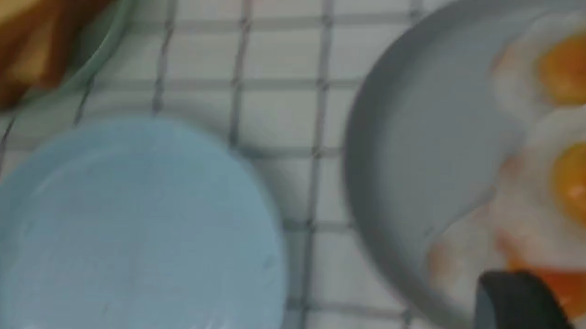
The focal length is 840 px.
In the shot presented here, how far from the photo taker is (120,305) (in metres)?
0.432

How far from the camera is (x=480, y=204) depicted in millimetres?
386

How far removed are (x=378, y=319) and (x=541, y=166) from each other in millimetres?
100

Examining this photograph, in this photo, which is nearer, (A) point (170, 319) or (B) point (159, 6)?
(A) point (170, 319)

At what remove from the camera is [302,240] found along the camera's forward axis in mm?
411

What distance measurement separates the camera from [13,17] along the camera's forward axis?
43.2 centimetres

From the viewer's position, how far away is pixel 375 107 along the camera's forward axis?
16.16 inches

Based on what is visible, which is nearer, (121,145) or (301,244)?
(301,244)

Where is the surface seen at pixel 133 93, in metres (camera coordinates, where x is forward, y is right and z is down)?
(0.473, -0.090, -0.041)

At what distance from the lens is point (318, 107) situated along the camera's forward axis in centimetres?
43.2

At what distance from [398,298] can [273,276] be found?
6.5cm

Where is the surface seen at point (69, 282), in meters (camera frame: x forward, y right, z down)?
(0.447, -0.119, 0.063)

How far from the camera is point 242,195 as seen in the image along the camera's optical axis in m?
0.424

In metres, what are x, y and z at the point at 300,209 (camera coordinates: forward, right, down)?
(0.416, 0.004, 0.022)

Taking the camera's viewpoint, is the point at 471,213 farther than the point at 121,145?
No

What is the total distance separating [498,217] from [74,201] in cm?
22.9

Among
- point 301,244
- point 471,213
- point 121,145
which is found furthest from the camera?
point 121,145

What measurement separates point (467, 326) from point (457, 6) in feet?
0.492

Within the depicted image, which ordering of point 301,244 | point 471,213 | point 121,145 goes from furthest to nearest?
point 121,145, point 301,244, point 471,213

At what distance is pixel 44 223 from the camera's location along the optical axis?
463mm

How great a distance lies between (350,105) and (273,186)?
57mm

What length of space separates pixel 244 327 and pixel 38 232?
5.39 inches

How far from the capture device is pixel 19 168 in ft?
1.510
